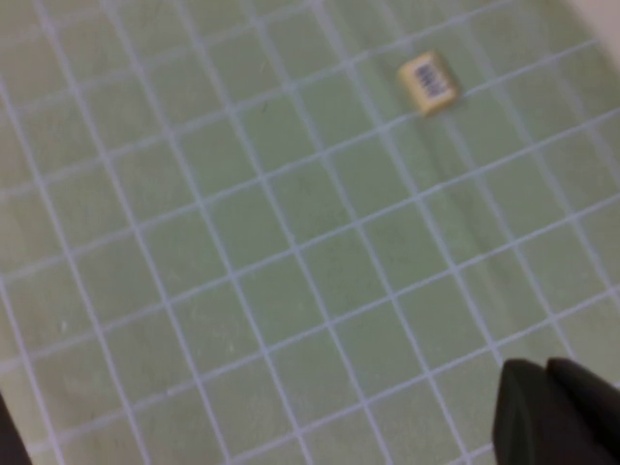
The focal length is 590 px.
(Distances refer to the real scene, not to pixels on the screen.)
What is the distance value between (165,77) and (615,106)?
0.286 meters

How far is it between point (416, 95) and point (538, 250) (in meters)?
0.122

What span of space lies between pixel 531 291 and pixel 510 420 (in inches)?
10.39

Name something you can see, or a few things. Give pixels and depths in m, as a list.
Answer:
- small yellow-tan eraser [427, 83]: 0.374 m

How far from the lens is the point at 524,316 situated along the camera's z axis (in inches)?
13.76

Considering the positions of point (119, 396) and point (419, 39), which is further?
point (419, 39)

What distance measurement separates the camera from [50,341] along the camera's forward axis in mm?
332

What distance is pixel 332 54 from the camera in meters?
0.375

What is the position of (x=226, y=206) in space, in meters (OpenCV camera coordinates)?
(-0.049, -0.023, 0.352)

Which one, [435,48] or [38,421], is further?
[435,48]

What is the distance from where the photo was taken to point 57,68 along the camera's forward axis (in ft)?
1.184

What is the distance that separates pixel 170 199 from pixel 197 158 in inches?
1.17

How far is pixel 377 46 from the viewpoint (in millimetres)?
377

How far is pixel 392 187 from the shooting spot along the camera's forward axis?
0.359 meters

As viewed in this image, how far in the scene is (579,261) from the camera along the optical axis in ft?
1.175

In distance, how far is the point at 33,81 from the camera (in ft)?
1.176

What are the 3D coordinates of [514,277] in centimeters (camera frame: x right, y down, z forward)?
(12.4, 1.9, 35.3)
